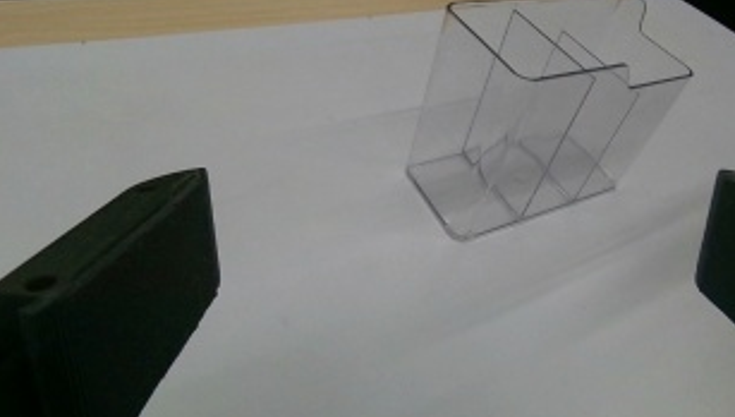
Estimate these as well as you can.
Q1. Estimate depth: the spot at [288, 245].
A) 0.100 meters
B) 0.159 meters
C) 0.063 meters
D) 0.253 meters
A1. D) 0.253 meters

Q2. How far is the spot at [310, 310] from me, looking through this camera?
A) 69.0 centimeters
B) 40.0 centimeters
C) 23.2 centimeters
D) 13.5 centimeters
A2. C) 23.2 centimeters

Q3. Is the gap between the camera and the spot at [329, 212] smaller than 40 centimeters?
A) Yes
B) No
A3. A) Yes

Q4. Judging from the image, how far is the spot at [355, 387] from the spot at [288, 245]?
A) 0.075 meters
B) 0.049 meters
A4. A) 0.075 meters

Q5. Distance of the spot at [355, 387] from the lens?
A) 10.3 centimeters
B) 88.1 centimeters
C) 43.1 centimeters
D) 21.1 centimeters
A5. D) 21.1 centimeters

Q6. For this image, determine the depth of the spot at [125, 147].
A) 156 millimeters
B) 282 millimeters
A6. B) 282 millimeters

